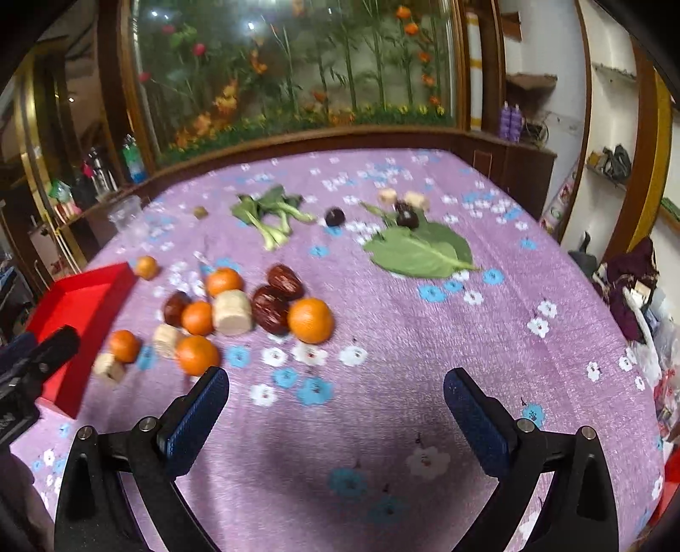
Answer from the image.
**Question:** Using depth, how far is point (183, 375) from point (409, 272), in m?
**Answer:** Roughly 0.239m.

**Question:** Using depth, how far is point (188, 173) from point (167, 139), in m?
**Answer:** Roughly 0.298m.

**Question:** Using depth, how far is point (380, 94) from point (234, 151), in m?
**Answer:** Roughly 0.824m.

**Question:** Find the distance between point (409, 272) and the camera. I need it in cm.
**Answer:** Roughly 26.0cm.

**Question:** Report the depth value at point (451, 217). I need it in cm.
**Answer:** Roughly 34.6cm.

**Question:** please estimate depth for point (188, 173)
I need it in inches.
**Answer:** Roughly 46.8in.

